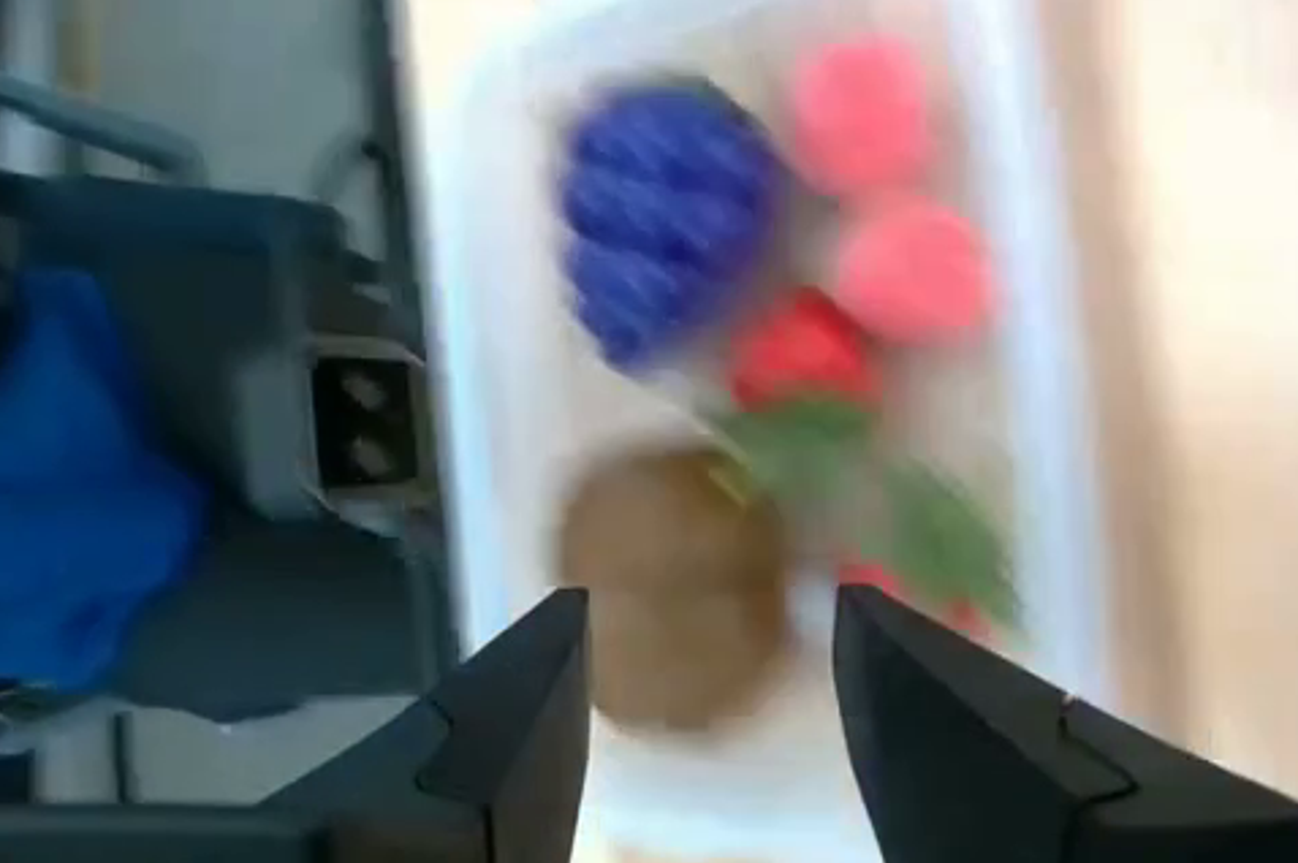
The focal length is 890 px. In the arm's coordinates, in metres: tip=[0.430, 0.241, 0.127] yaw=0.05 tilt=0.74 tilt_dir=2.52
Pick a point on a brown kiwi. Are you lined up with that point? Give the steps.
Brown kiwi: pixel (663, 565)
Going straight down, the gripper lands at: (952, 585)
Gap right in the picture ≈ -0.047 m
Gap up in the picture ≈ 0.004 m
Picture right, in the arm's axes = (cos(yaw), sin(yaw)) = (cos(0.05), sin(0.05)) = (0.999, 0.050)
Picture up, in the arm's axes = (-sin(yaw), cos(yaw)) = (-0.050, 0.999)
Move = gap right * picture right + gap up * picture up = -0.047 * (0.999, 0.050) + 0.004 * (-0.050, 0.999) = (-0.047, 0.002) m
Target = tip + move = (0.430, 0.241) + (-0.047, 0.002) = (0.383, 0.243) m
Distance to move = sqrt((-0.047)^2 + 0.002^2) = 0.047 m
Lined up (within 0.02 m)? 0.047 >= 0.02, so no
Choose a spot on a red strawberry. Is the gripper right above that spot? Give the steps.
Red strawberry: pixel (799, 346)
Going straight down, the gripper lands at: (952, 585)
Gap right in the picture ≈ -0.022 m
Gap up in the picture ≈ 0.050 m
Picture right, in the arm's axes = (cos(yaw), sin(yaw)) = (cos(0.05), sin(0.05)) = (0.999, 0.050)
Picture up, in the arm's axes = (-sin(yaw), cos(yaw)) = (-0.050, 0.999)
Move = gap right * picture right + gap up * picture up = -0.022 * (0.999, 0.050) + 0.050 * (-0.050, 0.999) = (-0.024, 0.049) m
Target = tip + move = (0.430, 0.241) + (-0.024, 0.049) = (0.406, 0.290) m
Distance to move = sqrt((-0.024)^2 + 0.049^2) = 0.055 m
Lined up (within 0.02 m)? 0.055 >= 0.02, so no
